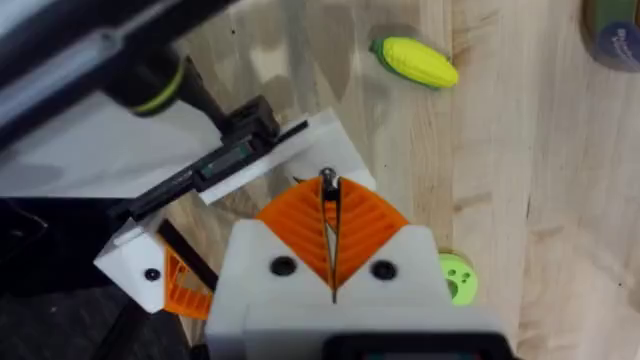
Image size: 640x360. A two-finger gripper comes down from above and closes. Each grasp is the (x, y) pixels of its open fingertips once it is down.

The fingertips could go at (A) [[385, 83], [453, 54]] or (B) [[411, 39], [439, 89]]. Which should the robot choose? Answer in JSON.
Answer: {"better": "A", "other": "finger_hits_object"}

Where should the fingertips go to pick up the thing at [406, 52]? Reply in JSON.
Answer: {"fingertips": [[401, 89], [424, 32]]}

